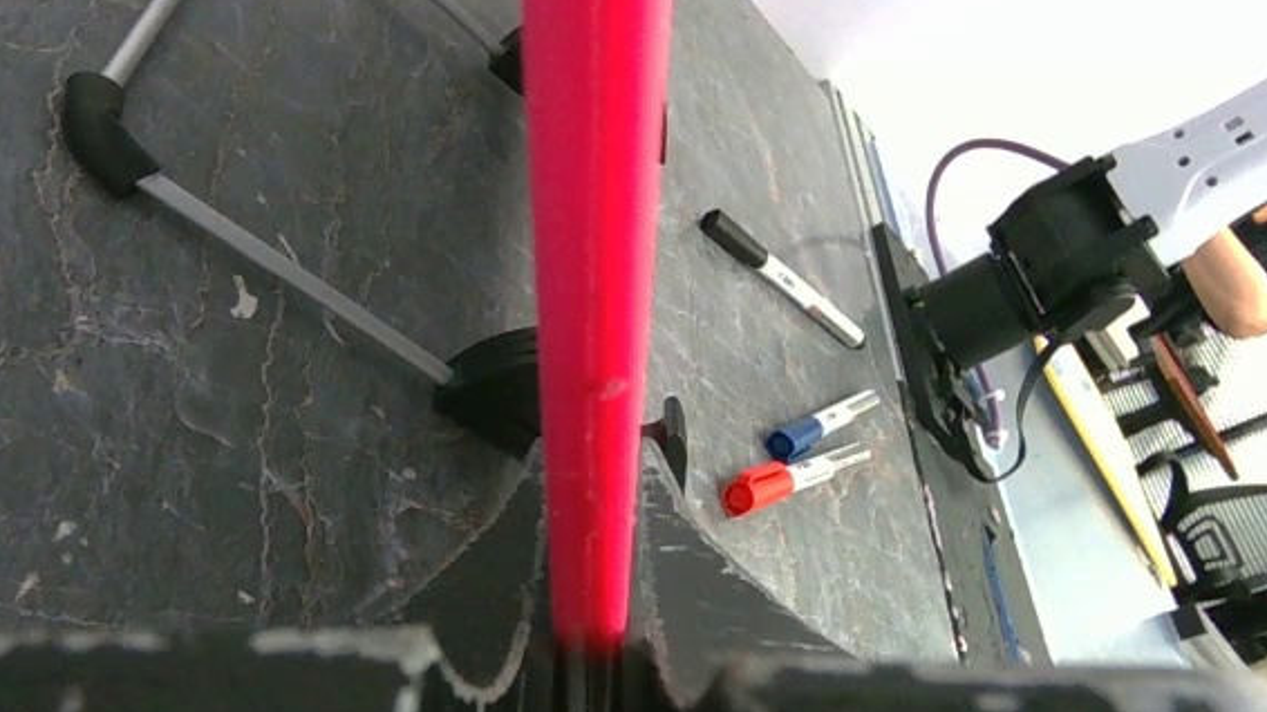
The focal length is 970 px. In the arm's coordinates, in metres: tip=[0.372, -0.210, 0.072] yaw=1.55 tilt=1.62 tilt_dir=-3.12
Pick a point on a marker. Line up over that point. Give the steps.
Marker: at (724, 229)
Spot straight below the gripper: (329, 609)
Gap right in the picture ~ 0.160 m
Gap up in the picture ~ 0.248 m
Picture right, in the arm's axes = (cos(yaw), sin(yaw)) = (cos(1.55), sin(1.55)) = (0.021, 1.000)
Picture up, in the arm's axes = (-sin(yaw), cos(yaw)) = (-1.000, 0.021)
Move = gap right * picture right + gap up * picture up = 0.160 * (0.021, 1.000) + 0.248 * (-1.000, 0.021) = (-0.245, 0.165) m
Target = tip + move = (0.372, -0.210) + (-0.245, 0.165) = (0.127, -0.045) m
Distance to move = sqrt((-0.245)**2 + 0.165**2) = 0.295 m
Lined up before moving (within 0.02 m)? 0.295 >= 0.02, so no
